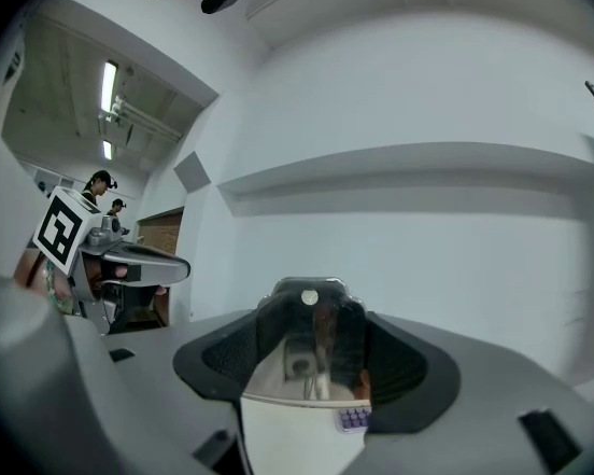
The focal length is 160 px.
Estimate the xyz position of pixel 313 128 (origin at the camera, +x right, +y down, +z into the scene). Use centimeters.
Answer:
(5.6, -42.0, 55.3)

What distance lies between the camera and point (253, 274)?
82.7cm

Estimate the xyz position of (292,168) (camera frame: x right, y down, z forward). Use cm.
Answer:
(-2.3, -27.6, 62.3)

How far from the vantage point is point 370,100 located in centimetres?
43.5

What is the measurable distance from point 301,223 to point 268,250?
0.22m

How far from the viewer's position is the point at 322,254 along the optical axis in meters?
0.63

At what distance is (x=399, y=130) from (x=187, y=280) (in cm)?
117.7

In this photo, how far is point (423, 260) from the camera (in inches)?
16.53

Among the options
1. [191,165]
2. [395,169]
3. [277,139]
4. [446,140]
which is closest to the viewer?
[446,140]

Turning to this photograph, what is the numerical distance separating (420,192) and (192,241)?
3.724 ft

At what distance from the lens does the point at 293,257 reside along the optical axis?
703mm

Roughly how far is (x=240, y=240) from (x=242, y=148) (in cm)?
51.7

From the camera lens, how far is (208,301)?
34.01 inches

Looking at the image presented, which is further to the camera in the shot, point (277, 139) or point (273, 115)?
point (273, 115)

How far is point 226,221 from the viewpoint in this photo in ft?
3.14

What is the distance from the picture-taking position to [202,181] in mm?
914

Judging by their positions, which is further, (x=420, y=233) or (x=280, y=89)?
(x=280, y=89)

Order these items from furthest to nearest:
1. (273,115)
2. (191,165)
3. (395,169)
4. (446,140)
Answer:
(191,165) > (273,115) > (395,169) > (446,140)

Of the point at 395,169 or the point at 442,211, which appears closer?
the point at 442,211

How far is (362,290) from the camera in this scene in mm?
519

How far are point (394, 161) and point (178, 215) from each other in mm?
2177

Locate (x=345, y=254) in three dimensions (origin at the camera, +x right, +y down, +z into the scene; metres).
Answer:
(0.178, 0.064, 0.572)

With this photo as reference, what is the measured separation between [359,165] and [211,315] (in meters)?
1.08
